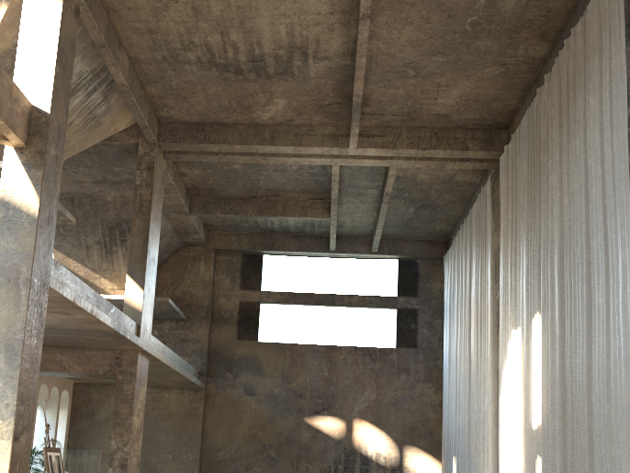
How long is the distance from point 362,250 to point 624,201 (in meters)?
17.2

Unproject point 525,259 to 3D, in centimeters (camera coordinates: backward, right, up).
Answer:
(-1571, 399, -46)

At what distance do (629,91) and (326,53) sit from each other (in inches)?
250

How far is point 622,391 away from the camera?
10.4 metres

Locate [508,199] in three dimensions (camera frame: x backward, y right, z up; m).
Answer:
(-17.89, 4.14, 0.76)

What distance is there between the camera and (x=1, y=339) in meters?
10.6

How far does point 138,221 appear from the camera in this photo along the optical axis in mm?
18673

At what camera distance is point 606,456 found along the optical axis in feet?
35.1

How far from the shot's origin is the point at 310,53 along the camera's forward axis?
16087mm

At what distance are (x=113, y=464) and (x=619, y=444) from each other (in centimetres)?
1096

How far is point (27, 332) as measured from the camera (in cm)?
1067

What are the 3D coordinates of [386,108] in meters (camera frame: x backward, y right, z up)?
(-18.32, 1.55, 2.79)

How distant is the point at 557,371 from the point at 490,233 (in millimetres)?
6846

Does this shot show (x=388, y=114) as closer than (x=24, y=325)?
No

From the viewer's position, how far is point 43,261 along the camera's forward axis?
11273 mm

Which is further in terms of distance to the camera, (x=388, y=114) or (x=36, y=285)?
(x=388, y=114)

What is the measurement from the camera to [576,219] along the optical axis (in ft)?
42.0

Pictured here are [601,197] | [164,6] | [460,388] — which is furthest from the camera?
[460,388]

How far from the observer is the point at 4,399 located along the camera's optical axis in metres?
10.3

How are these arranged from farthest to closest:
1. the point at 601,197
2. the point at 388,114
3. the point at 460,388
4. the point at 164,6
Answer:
the point at 460,388 → the point at 388,114 → the point at 164,6 → the point at 601,197

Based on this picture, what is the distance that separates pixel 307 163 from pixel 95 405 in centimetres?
1217

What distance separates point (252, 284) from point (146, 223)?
9654 millimetres

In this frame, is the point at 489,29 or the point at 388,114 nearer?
the point at 489,29
